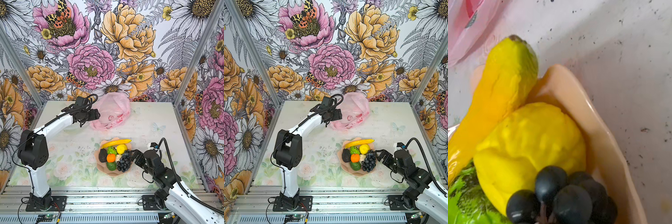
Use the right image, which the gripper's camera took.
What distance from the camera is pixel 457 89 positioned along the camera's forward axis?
16.74 inches

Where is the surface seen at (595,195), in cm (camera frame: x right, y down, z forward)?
(1.8, 3.8, 14.4)

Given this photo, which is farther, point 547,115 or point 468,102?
point 468,102

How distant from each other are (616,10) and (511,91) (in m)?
0.12

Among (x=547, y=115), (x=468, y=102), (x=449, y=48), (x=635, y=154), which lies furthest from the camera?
(x=468, y=102)

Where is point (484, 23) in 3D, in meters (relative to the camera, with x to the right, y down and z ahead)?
(-0.084, -0.093, 0.354)

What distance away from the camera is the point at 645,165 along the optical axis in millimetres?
200

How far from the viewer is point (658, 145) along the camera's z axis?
0.20 meters

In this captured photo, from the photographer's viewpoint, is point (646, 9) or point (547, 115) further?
point (646, 9)

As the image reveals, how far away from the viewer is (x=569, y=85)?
0.17 metres

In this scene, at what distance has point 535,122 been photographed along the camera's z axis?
0.18m

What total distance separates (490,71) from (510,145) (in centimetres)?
4.0

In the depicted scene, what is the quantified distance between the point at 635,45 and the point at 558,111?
8.0cm

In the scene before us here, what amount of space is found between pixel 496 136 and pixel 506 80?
3.4cm

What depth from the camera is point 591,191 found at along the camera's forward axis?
0.14 meters

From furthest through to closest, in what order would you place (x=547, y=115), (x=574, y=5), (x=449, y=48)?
(x=449, y=48) > (x=574, y=5) > (x=547, y=115)

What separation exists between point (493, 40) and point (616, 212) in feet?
0.93

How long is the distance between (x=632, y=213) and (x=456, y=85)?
1.152 feet

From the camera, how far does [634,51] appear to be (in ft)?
0.73

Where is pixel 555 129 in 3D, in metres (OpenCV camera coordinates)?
(-0.002, 0.010, 0.181)

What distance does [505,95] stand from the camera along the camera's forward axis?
0.18m

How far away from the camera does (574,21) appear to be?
0.906 ft
